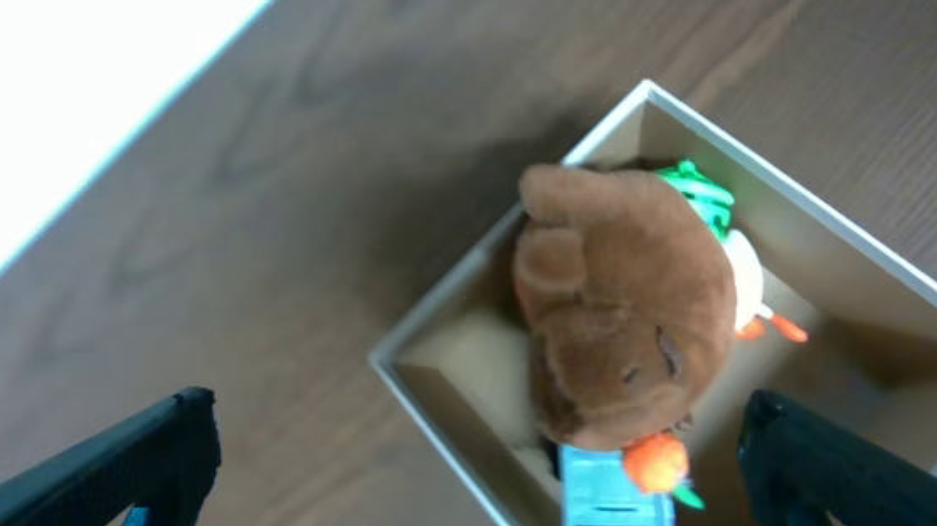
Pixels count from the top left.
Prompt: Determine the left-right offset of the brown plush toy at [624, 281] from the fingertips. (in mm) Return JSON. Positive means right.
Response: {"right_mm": 57}

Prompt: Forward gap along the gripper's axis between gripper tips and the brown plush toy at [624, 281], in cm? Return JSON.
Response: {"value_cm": 10.1}

